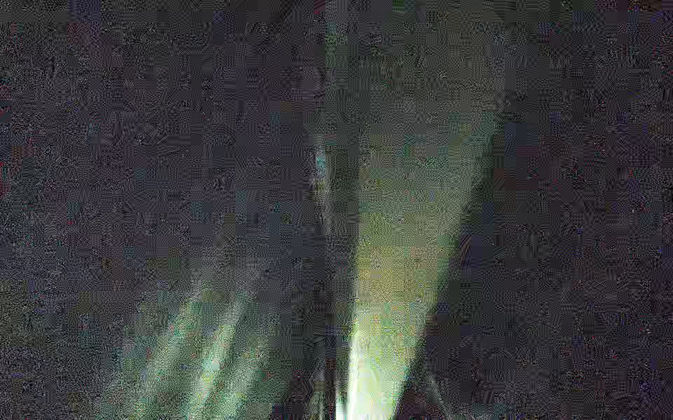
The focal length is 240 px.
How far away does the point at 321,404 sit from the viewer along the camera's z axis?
0.287 feet

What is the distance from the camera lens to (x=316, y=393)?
0.061 metres

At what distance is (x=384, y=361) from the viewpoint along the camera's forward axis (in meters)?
0.040

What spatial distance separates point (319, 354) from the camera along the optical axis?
0.058 m

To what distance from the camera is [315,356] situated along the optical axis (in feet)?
0.173

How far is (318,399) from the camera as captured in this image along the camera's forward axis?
0.068 m
